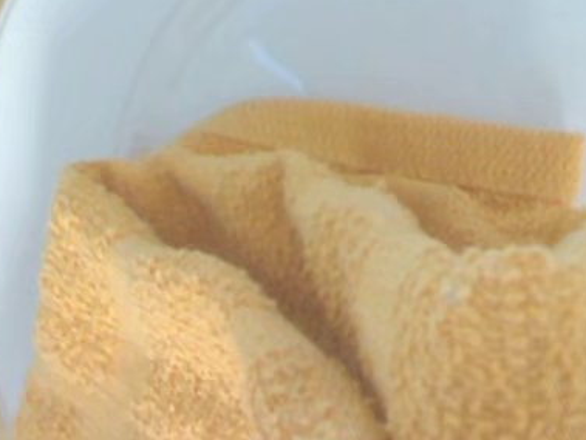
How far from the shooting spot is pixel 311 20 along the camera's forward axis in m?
0.238

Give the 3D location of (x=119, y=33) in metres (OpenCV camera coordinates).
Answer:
(-0.046, -0.049, 0.244)

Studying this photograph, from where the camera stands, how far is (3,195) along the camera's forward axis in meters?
0.244

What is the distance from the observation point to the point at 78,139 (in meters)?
0.244

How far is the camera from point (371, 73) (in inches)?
9.22

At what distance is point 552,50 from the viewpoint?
0.227 meters

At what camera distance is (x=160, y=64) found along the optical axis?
9.62 inches

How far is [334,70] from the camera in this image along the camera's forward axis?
23.6 centimetres

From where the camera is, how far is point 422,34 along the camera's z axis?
0.233 meters

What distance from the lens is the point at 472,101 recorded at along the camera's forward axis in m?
0.229
